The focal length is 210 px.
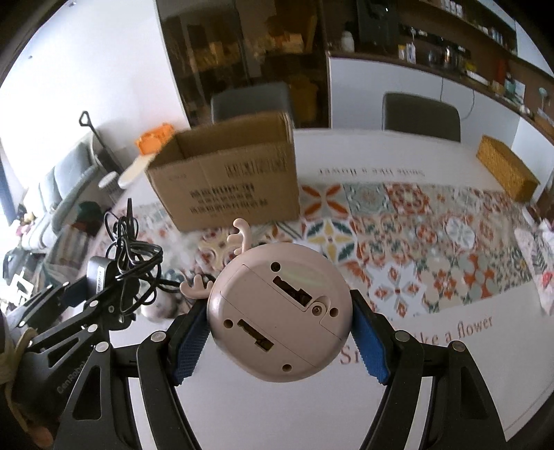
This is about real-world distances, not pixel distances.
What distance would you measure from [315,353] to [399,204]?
0.379m

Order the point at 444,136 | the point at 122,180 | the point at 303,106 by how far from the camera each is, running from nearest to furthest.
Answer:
the point at 444,136
the point at 303,106
the point at 122,180

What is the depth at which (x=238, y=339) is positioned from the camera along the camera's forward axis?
0.276 feet

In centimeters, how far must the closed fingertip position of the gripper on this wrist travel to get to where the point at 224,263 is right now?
22.3

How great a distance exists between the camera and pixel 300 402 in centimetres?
19.5

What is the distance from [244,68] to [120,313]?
1253mm

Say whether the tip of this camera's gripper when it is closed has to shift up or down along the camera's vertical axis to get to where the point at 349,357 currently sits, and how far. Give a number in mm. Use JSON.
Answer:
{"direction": "down", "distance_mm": 109}

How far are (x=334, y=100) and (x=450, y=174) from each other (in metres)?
0.720

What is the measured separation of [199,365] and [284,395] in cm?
11.8

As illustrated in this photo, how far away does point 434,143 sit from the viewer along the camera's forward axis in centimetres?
53.0

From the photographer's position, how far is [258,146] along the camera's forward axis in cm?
25.3

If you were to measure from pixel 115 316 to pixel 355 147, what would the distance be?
603mm

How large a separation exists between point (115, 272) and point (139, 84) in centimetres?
184.3

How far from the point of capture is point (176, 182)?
28.8 cm

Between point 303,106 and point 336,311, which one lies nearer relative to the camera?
point 336,311

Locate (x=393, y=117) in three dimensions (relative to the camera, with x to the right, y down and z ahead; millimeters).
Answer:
(382, -407, 562)

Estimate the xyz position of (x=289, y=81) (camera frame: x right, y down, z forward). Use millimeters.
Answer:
(52, -884, 962)

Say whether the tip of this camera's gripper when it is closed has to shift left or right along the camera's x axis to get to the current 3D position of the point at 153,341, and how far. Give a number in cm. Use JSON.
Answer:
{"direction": "left", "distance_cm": 5.0}

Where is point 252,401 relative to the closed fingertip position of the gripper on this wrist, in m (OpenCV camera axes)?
(-0.034, 0.159, 0.071)

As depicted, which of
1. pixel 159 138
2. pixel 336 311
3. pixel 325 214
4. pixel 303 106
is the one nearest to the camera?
pixel 336 311

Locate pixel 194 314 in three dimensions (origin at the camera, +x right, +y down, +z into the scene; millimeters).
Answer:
(-38, 34, 86)

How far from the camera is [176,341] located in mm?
68

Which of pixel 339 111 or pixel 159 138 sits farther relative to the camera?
pixel 159 138

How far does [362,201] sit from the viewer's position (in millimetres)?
386

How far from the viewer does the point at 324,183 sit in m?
0.430

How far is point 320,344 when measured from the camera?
0.277 feet

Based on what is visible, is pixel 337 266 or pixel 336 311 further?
pixel 337 266
